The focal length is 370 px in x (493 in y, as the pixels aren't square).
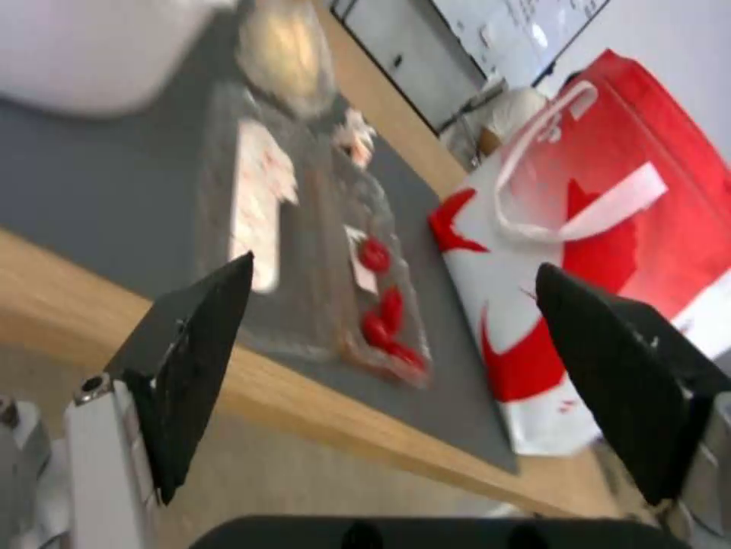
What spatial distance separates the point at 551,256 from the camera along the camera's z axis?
375 mm

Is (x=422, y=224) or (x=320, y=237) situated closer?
(x=320, y=237)

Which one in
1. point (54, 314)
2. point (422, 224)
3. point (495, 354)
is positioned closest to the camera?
point (54, 314)

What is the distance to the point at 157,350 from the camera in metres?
0.080

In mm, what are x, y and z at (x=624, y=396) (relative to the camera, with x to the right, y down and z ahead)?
(63, 22, 89)

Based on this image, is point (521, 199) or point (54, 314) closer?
point (54, 314)

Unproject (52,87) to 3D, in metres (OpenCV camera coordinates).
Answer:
(-0.168, -0.075, 0.195)

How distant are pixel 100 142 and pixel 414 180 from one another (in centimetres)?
46.6

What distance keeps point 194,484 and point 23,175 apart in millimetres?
768

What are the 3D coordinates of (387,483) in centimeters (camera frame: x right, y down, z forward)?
(7.6, 52.7, 124.1)

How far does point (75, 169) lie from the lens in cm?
20.4

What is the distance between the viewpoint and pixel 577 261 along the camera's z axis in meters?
0.355

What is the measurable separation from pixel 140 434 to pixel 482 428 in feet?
1.192

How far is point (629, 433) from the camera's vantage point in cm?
8.8

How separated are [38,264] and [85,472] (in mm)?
156

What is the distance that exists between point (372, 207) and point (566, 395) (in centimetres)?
25.3

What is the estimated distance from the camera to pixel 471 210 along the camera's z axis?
50.6cm

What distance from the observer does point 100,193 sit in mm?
210

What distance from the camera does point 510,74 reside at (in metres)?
3.101

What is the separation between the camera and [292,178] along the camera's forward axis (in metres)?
0.355

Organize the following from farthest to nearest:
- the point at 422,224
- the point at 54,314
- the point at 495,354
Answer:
the point at 422,224 > the point at 495,354 > the point at 54,314

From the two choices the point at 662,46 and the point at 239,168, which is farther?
the point at 662,46

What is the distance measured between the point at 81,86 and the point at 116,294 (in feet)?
0.298
